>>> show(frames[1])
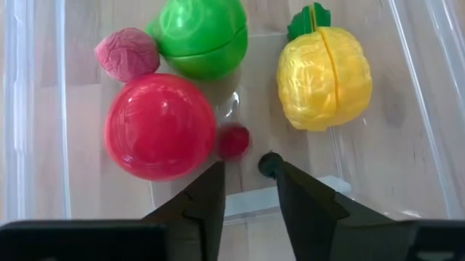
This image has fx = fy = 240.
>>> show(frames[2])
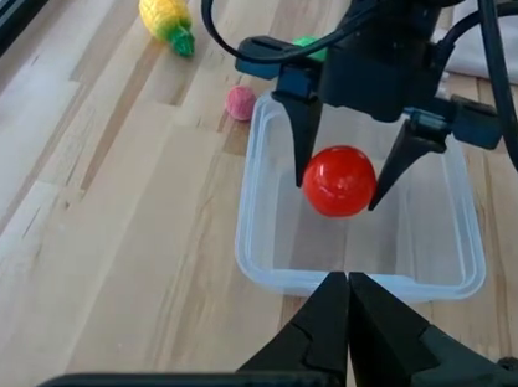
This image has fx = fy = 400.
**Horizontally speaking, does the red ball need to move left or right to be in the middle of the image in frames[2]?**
Left

